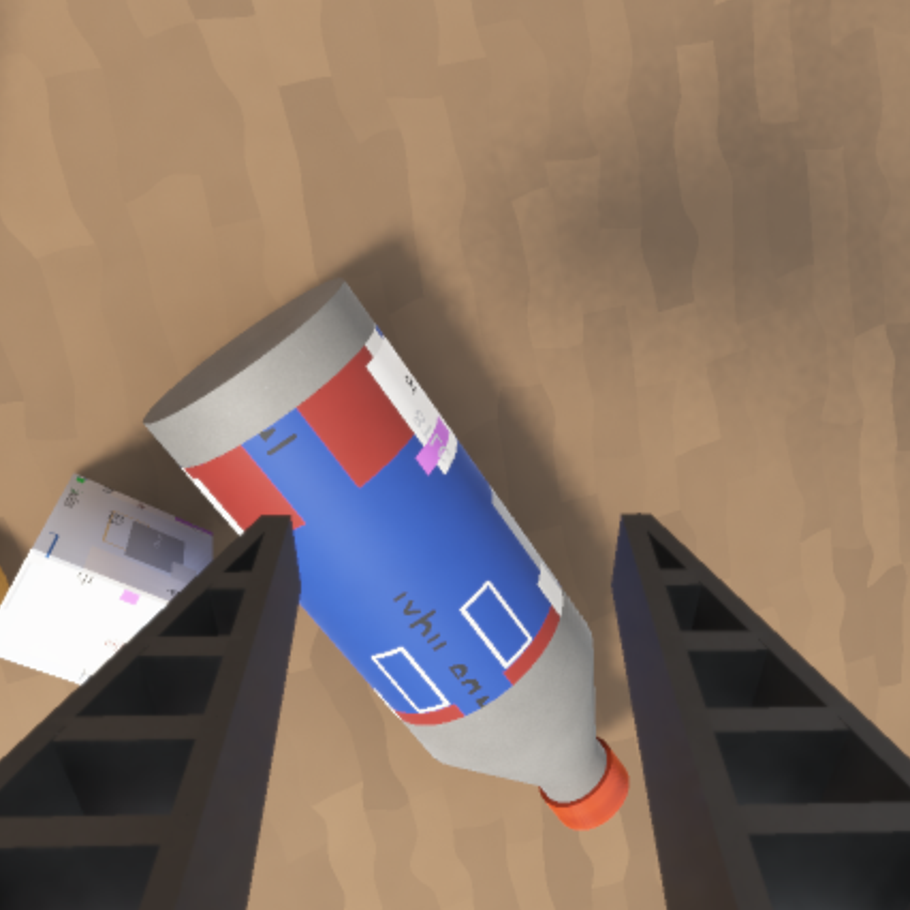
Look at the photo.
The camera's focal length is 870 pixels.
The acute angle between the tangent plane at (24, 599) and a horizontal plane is 1 deg.
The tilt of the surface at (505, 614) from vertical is 66 deg.
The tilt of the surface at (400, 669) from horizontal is 37 deg.
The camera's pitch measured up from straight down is 21 deg.
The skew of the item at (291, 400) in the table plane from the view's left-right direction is 56 deg.
